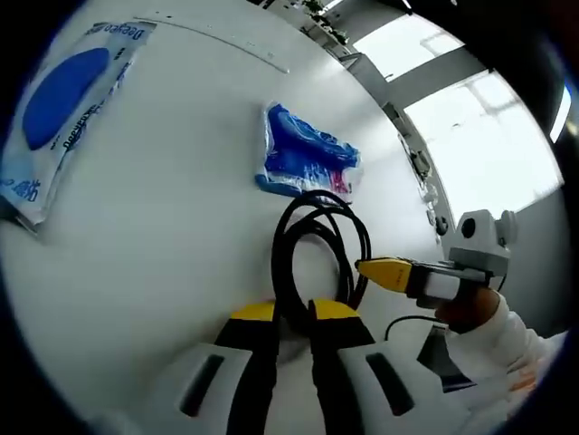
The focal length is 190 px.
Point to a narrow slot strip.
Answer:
(217, 38)

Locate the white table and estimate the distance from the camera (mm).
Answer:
[154,236], 83 mm

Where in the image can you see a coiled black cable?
(314,238)

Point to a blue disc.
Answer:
(61, 107)

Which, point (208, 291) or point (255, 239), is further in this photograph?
point (255, 239)

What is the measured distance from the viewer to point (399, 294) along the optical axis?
0.277 meters

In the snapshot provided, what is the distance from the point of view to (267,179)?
0.144 metres

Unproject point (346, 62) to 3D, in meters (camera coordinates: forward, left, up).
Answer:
(1.958, -0.719, 2.130)

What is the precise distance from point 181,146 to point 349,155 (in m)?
0.173

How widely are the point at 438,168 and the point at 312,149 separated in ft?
7.416

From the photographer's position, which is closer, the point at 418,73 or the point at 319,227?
the point at 319,227

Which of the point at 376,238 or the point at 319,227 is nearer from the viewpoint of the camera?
the point at 319,227

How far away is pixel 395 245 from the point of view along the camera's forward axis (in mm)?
320

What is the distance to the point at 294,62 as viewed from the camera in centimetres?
29.7

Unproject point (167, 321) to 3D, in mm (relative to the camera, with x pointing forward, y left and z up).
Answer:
(72, 67, -56)

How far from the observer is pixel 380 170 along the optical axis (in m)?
0.391

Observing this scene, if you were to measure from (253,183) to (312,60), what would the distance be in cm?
47.7

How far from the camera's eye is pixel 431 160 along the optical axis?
5.654 ft

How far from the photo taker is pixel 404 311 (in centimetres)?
28.2

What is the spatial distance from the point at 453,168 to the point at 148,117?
240.7cm

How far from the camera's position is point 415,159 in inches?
43.00
